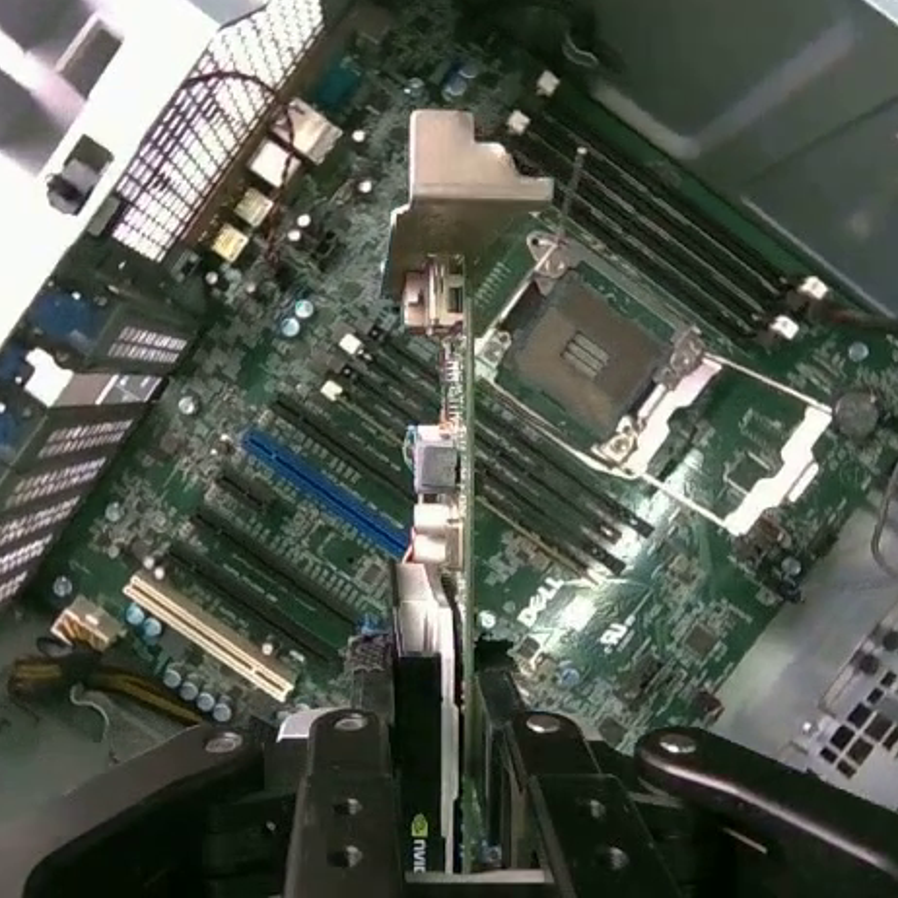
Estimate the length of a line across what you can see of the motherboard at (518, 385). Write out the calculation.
Actual span ≈ 30.6 cm
Endpoints: (270, 728), (676, 168)
Span in the image = √((676 − 270)² + (728 − 168)²) = 692 px
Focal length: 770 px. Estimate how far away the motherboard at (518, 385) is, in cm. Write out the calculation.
Distance from the camera = focal length × actual span ÷ span in the image = 770 × 30.6 ÷ 692 = 34.0 cm
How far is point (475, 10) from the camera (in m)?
0.327
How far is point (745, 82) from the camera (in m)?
0.262
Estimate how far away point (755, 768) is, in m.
0.095
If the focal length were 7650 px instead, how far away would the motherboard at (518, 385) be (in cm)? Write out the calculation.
Distance from the camera = focal length × actual span ÷ span in the image = 7650 × 30.6 ÷ 692 = 338.3 cm
